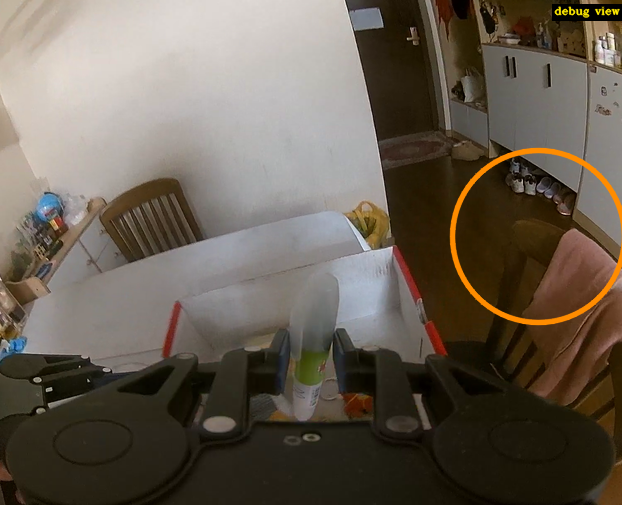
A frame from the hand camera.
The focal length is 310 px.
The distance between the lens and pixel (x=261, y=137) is 1182 millimeters.
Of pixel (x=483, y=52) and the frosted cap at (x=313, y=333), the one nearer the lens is the frosted cap at (x=313, y=333).
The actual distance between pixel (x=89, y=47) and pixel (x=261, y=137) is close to 888 millimeters.
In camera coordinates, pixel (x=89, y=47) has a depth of 801 millimeters.
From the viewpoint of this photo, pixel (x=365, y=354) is 96 millimeters away.
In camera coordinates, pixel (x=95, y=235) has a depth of 1103 millimeters.
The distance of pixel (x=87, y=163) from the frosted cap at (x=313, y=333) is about 1465 millimeters.
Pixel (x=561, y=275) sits 350 millimeters from the camera.
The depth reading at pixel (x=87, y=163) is 1089 millimeters.
